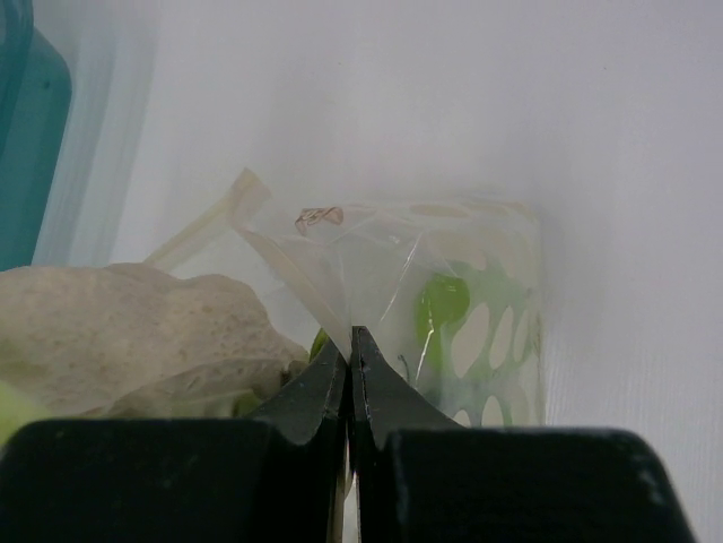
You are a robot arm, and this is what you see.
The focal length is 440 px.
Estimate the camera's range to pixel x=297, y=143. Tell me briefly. Looks like 0.362m.
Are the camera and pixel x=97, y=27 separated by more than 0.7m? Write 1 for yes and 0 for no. 0
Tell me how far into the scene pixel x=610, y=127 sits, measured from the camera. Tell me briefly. I'd estimate 0.336m.
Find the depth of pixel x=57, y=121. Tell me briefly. Looks like 0.377m.
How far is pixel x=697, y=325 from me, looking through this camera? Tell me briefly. Roughly 0.313m.
